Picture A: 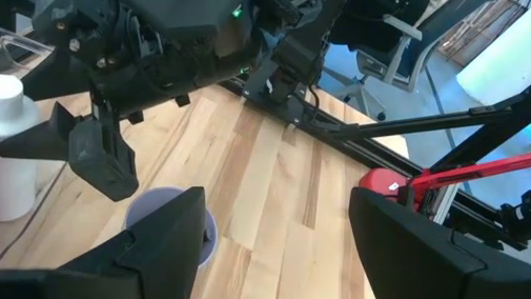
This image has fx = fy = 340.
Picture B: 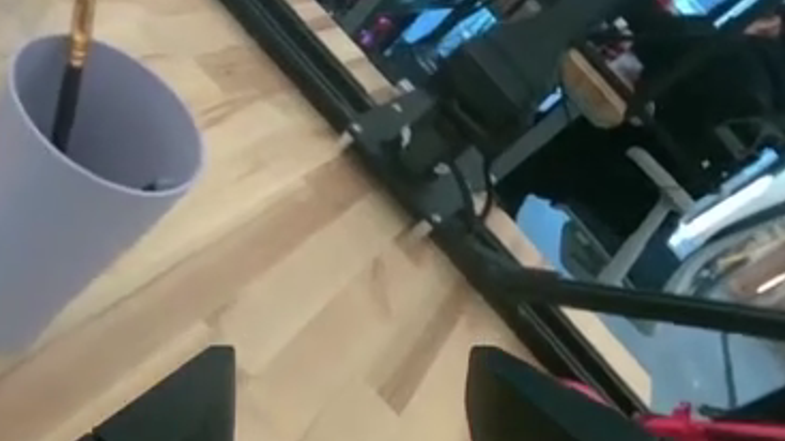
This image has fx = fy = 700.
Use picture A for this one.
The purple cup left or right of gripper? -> left
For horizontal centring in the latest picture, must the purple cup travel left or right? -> right
